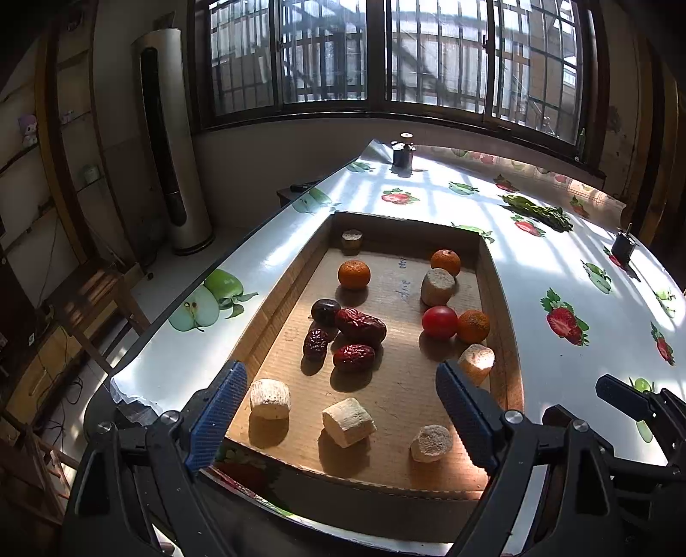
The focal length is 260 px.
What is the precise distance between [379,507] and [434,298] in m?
0.19

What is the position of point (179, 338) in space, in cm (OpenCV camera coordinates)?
(-15.6, 4.8, 21.6)

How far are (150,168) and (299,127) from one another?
1.08 metres

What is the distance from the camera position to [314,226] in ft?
1.28

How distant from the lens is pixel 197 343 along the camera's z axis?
0.22m

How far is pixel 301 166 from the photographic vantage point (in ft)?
4.80

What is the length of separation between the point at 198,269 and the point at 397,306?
1.71m

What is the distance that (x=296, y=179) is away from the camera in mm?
1529

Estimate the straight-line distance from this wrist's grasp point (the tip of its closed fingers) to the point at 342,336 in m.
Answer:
0.10

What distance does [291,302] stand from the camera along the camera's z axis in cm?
25.8

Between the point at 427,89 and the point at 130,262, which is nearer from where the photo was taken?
the point at 427,89

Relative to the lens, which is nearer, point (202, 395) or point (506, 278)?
point (202, 395)

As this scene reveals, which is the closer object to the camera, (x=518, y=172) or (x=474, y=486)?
(x=474, y=486)

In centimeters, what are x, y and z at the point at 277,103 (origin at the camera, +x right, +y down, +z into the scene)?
(-41.3, -118.3, 134.4)

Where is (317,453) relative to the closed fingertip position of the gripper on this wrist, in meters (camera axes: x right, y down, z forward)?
(-0.016, 0.077, 0.023)

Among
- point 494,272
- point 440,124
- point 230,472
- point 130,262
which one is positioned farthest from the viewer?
point 130,262

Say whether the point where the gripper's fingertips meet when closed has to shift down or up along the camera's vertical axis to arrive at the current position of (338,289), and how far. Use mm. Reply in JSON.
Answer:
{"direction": "up", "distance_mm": 34}

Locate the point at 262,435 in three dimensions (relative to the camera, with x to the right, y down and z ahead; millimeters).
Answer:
(-57, 105, 162)

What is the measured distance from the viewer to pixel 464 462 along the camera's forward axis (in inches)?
5.50

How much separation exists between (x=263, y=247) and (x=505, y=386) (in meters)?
0.30

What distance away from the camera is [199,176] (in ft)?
5.63

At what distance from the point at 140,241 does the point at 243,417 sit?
1.96 metres

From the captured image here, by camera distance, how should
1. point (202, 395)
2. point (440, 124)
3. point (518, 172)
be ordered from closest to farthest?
point (202, 395) → point (518, 172) → point (440, 124)

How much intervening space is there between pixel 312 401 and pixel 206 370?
0.321 ft

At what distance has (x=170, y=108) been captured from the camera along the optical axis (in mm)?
1125

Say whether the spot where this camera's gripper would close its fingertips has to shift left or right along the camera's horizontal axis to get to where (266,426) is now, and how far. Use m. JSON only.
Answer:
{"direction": "left", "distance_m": 0.054}

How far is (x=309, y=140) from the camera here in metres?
1.34
